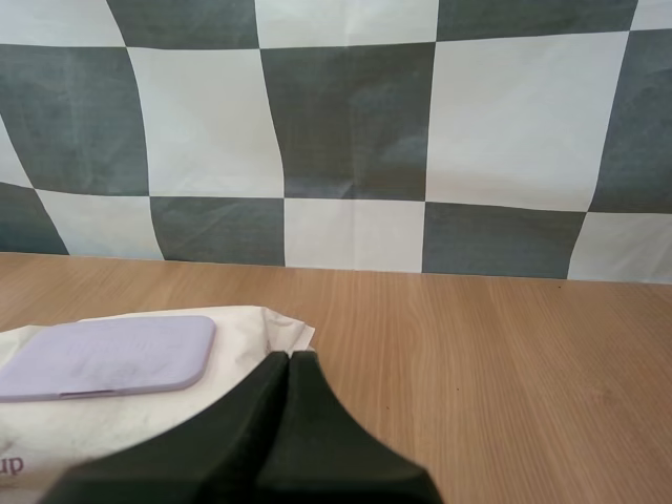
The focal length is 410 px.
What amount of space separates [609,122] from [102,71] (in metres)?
0.50

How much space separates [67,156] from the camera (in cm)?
46.1

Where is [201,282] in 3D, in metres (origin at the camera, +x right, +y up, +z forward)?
(-0.151, -0.029, 0.446)

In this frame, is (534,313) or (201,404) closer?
(201,404)

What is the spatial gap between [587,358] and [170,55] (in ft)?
1.54

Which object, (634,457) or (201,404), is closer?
(201,404)

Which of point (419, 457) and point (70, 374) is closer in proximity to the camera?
point (70, 374)

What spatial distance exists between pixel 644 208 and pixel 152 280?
51.2 cm

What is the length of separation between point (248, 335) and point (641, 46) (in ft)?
1.28

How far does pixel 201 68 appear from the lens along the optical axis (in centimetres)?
39.4

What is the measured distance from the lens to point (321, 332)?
1.212 feet

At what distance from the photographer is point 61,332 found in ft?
0.82

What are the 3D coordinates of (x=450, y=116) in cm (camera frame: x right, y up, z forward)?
(10.5, 13.2, 38.0)

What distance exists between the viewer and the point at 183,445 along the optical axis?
2.37 inches

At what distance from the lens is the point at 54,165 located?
1.537 feet

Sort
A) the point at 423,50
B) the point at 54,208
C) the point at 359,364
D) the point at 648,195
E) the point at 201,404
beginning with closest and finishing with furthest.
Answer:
1. the point at 201,404
2. the point at 359,364
3. the point at 423,50
4. the point at 648,195
5. the point at 54,208

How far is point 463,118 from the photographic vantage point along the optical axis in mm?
380

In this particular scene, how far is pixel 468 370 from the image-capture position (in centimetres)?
32.4

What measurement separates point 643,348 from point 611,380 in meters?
0.06

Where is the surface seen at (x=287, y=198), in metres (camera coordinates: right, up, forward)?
(-0.057, 0.064, 0.456)

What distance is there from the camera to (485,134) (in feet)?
1.26

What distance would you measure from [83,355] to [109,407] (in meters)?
0.04

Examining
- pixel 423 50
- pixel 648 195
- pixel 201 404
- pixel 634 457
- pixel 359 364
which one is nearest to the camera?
pixel 201 404
